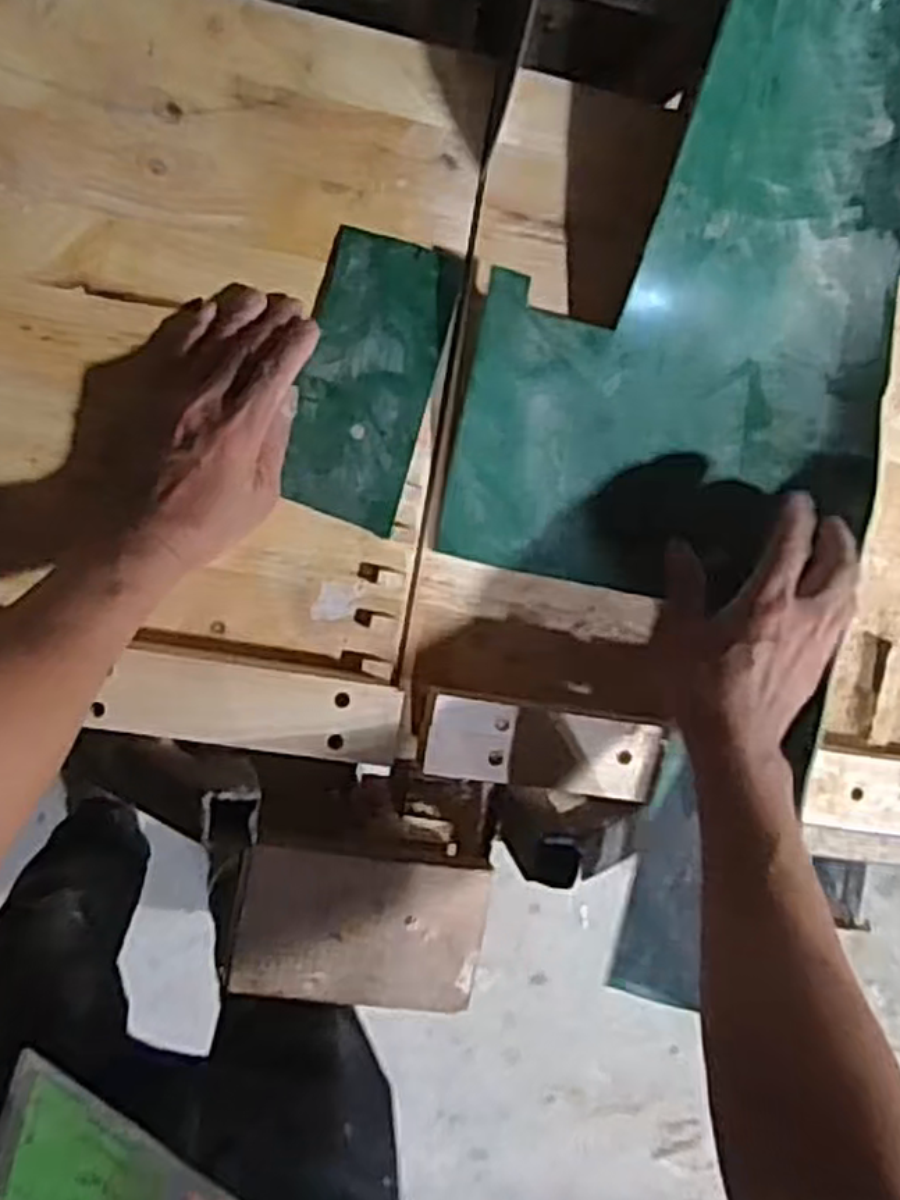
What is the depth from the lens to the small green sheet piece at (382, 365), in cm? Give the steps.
Opposite edges: (402, 240), (329, 517)
Actual size parallel to the image plane ≈ 18.3 cm
Size in pixels = √((402 - 329)² + (517 - 240)²) = 286 px
Focal length ≈ 960 px
Depth = focal length × actual size / size in pixels = 960 × 18.3 / 286 = 61.4 cm
